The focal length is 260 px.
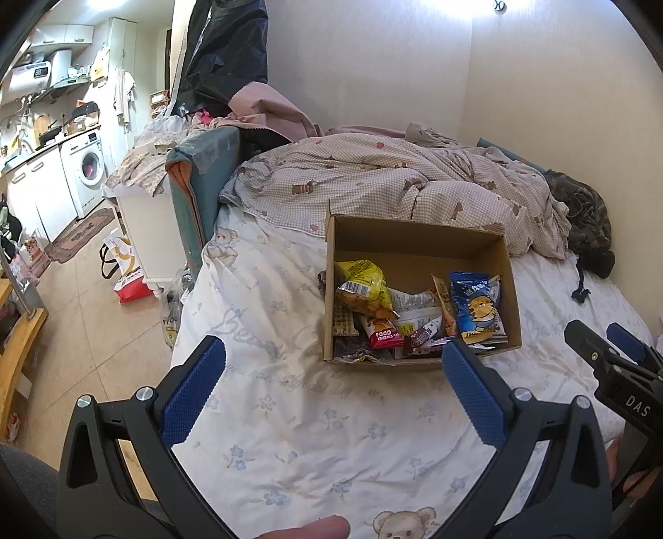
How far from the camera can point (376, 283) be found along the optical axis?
319mm

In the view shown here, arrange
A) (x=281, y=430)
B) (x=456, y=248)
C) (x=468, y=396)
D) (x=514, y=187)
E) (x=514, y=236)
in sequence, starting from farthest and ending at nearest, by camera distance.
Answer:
(x=514, y=187)
(x=514, y=236)
(x=456, y=248)
(x=281, y=430)
(x=468, y=396)

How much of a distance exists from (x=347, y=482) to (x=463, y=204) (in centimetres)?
60.2

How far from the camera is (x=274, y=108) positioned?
2.920 ft

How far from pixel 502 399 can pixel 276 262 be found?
0.481 meters

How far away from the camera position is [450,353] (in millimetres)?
102

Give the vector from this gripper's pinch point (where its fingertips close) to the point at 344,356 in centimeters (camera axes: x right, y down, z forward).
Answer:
(1.2, 6.6, 14.2)

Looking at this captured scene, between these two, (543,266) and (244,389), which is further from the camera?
(543,266)

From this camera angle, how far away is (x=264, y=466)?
0.698ft

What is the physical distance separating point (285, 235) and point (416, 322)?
36.9cm

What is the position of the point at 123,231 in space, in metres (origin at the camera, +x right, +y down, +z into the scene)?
(-0.822, -0.134, 0.743)

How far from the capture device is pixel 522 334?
14.85 inches

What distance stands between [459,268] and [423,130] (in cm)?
113.0

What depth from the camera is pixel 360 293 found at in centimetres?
31.1

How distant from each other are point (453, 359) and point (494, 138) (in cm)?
187.1

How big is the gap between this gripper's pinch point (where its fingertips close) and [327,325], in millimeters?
151

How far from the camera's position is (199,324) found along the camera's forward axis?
0.371m

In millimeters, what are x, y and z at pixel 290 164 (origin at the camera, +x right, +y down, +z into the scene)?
(-133, -313, 739)

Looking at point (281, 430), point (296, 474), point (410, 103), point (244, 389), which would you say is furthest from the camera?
point (410, 103)

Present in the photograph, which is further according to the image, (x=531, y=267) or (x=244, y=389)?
(x=531, y=267)

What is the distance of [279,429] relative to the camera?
0.828 ft

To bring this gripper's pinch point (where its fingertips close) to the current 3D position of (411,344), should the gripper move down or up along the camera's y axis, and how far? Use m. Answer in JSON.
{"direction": "down", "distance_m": 0.064}

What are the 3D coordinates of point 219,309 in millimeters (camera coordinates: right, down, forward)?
(-187, 73, 388)

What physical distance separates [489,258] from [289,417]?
393 millimetres

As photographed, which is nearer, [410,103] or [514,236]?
[514,236]

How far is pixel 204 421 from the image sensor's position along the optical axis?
0.243m

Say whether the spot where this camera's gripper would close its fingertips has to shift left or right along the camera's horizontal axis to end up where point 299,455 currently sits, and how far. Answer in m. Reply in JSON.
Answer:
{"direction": "left", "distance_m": 0.038}
